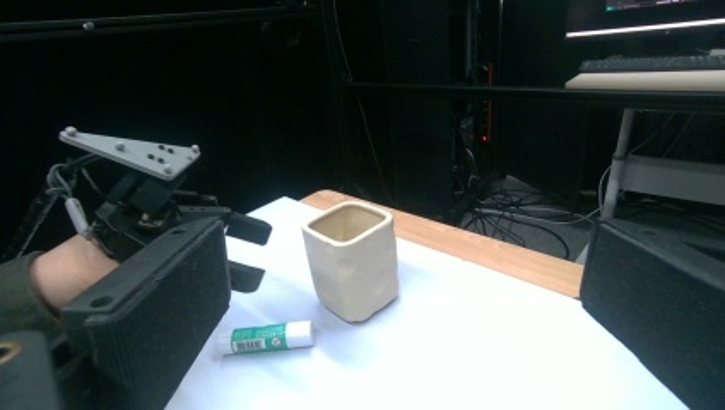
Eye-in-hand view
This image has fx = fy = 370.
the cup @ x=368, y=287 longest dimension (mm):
135
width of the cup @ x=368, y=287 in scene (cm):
9.5
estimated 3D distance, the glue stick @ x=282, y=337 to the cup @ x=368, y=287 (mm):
100
